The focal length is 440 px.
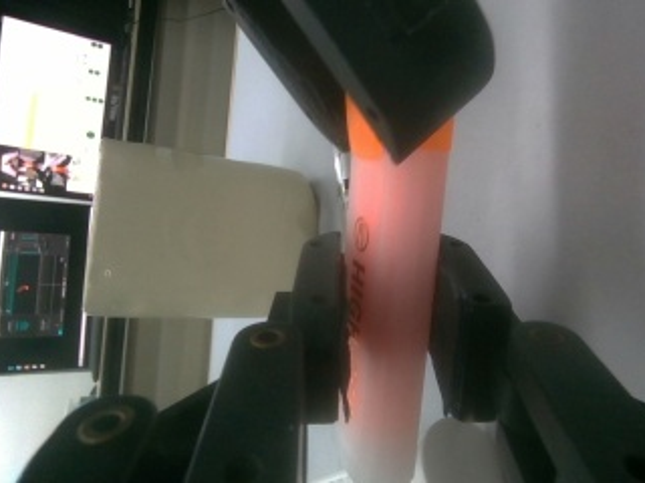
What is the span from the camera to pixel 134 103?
1.64 meters

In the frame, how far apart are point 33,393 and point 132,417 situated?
244.0 centimetres

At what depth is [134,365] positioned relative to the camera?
1457 millimetres

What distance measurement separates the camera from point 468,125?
14.7 centimetres

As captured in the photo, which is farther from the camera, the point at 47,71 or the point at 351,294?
the point at 47,71

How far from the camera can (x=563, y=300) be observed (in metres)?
0.11

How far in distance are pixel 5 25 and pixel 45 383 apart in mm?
1498

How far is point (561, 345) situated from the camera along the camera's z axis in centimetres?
6.5

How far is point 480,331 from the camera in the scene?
0.07m

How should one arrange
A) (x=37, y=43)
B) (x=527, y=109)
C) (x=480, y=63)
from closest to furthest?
(x=480, y=63) < (x=527, y=109) < (x=37, y=43)

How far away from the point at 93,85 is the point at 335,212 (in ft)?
5.99

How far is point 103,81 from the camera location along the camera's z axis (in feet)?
5.66

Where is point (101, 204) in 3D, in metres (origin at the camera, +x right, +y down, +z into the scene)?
(-0.092, -0.016, 0.187)

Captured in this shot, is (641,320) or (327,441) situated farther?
(327,441)

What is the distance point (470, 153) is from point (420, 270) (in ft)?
0.28

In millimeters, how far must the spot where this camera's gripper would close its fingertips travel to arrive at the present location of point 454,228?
50

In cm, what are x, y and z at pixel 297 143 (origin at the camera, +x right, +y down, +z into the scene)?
(-1.6, -6.2, 27.8)

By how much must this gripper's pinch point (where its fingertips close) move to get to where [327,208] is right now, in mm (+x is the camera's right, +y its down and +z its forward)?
(-12, -25, 121)

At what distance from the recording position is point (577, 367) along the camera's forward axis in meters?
0.06

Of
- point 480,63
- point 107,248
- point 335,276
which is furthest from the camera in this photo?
point 107,248

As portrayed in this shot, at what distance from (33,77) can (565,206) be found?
6.579ft

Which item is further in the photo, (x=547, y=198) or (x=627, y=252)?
(x=547, y=198)

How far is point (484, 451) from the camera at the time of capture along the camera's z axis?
10.6 centimetres

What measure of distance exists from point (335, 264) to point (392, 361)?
0.071ft

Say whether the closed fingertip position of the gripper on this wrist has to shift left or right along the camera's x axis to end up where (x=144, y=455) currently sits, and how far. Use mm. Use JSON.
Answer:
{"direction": "left", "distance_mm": 36}

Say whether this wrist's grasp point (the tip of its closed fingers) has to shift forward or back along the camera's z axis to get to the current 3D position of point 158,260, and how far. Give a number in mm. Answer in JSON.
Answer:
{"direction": "forward", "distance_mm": 85}

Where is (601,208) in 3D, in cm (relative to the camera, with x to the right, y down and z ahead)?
(6.9, -0.8, 10.5)
